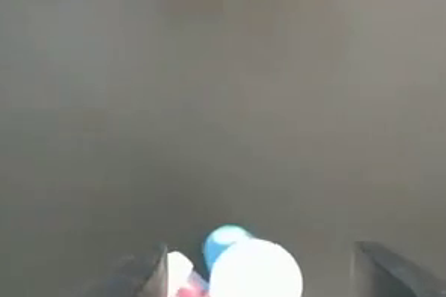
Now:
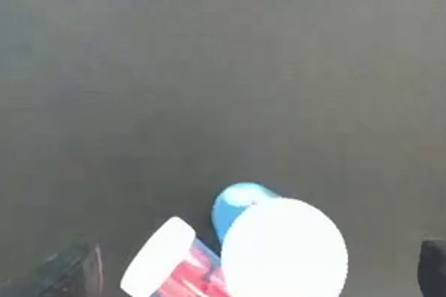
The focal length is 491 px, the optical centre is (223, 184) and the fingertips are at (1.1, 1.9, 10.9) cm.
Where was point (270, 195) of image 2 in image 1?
[248, 236]
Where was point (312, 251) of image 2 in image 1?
[278, 283]
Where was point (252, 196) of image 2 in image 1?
[235, 237]
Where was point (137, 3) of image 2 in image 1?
[146, 74]
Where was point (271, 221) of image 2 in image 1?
[249, 259]
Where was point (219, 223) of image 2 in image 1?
[208, 256]
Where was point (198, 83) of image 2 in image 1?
[192, 142]
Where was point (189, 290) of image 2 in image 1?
out of view
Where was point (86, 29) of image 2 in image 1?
[105, 94]
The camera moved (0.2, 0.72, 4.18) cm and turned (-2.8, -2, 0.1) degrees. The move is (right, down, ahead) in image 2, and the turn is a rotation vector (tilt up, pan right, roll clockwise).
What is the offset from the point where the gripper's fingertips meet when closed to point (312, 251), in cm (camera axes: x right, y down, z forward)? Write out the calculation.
Same point in image 1: (278, 283)
Lens distortion: small
Without the rotation = (278, 283) rotated by (2.8, 2, -0.1) degrees = (295, 259)
Disparity in x = 295 - 312 = -17 px
Pixels from centre = 295 - 223 = 72 px
Depth = (focal length × move right - pixels from centre × move ahead) / disparity = (491 × 0.2 - 72 × 4.18) / (-17) = (98.2 - 300.96) / (-17) = -202.76 / (-17) = 11.9 cm
Right of the camera = (x - centre x) × depth / focal length = (312 - 223) × 11.9 / 491 = 2.2 cm
Down from the camera = (y - centre y) × depth / focal length = (251 - 184) × 11.9 / 491 = 1.6 cm
From the fingertips = (right, down, depth) - fingertips = (2.2, 1.6, 11.9) - (1.1, 1.9, 10.9) = (1.1, -0.3, 1.0) cm
Between the fingers? maybe
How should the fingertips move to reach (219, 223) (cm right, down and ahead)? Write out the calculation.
Same point in image 1: (208, 256)
Lens distortion: small
Without the rotation = (208, 256) rotated by (2.8, 2, -0.1) degrees = (225, 232)
Disparity in y = 232 - 223 = 9 px, too small to triangulate
Depth by eye ≈ 15.9 cm
Right of the camera = (x - centre x) × depth / focal length = (219 - 223) × 15.9 / 491 = -0.1 cm
Down from the camera = (y - centre y) × depth / focal length = (223 - 184) × 15.9 / 491 = 1.3 cm
From the fingertips = (right, down, depth) - fingertips = (-0.1, 1.3, 15.9) - (1.1, 1.9, 10.9) = (-1.2, -0.6, 5.0) cm
Between the fingers? no
